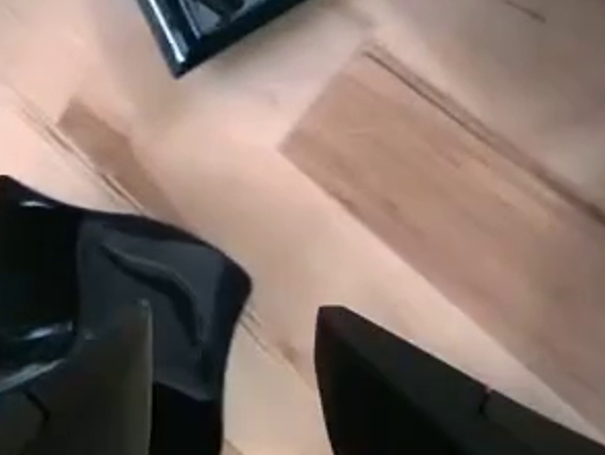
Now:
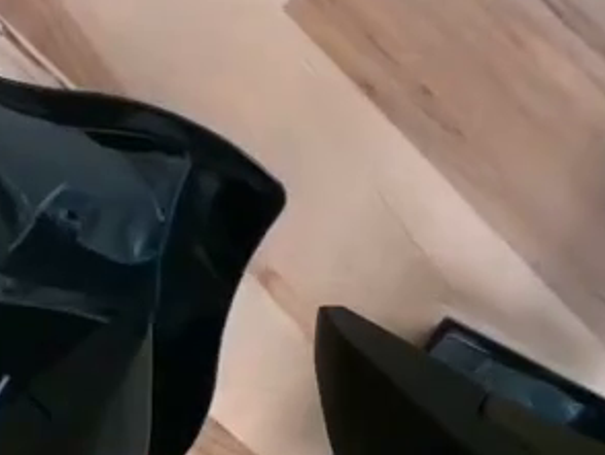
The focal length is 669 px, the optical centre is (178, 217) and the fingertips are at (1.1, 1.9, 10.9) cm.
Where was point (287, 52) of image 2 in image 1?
[283, 180]
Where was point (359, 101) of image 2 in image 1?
[341, 213]
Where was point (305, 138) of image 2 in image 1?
[306, 241]
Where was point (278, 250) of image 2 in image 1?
[298, 330]
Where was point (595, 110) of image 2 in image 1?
[529, 212]
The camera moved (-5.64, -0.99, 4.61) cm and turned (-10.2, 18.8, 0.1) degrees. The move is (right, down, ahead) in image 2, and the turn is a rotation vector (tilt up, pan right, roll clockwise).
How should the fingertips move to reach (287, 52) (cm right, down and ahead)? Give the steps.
In image 1: (283, 180)
Lens distortion: small
Without the rotation = (283, 180) rotated by (10.2, -18.8, -0.1) degrees = (61, 57)
Parallax in x = 61 - 287 = -226 px
Pixels from centre = 61 - 178 = -117 px
Depth = (focal length * move right - pixels from centre * move ahead) / parallax = (669 * (-5.64) - (-117) * 4.61) / (-226) = (-3773.16 - (-539.37)) / (-226) = -3233.79 / (-226) = 14.3 cm
Right of the camera = (x - centre x) * depth / focal length = (287 - 178) * 14.3 / 669 = 2.3 cm
Down from the camera = (y - centre y) * depth / focal length = (52 - 217) * 14.3 / 669 = -3.5 cm
From the fingertips = (right, down, depth) - fingertips = (2.3, -3.5, 14.3) - (1.1, 1.9, 10.9) = (1.2, -5.4, 3.4) cm
Would the fingertips close on that exact spot? no
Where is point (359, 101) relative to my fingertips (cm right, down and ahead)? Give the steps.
In image 1: (341, 213)
Lens distortion: small
Without the rotation = (341, 213) rotated by (10.2, -18.8, -0.1) degrees = (118, 93)
Parallax in x = 118 - 359 = -241 px
Pixels from centre = 118 - 178 = -60 px
Depth = (focal length * move right - pixels from centre * move ahead) / parallax = (669 * (-5.64) - (-60) * 4.61) / (-241) = (-3773.16 - (-276.6)) / (-241) = -3496.56 / (-241) = 14.5 cm
Right of the camera = (x - centre x) * depth / focal length = (359 - 178) * 14.5 / 669 = 3.9 cm
Down from the camera = (y - centre y) * depth / focal length = (101 - 217) * 14.5 / 669 = -2.5 cm
From the fingertips = (right, down, depth) - fingertips = (3.9, -2.5, 14.5) - (1.1, 1.9, 10.9) = (2.8, -4.4, 3.6) cm
Would the fingertips close on that exact spot? no
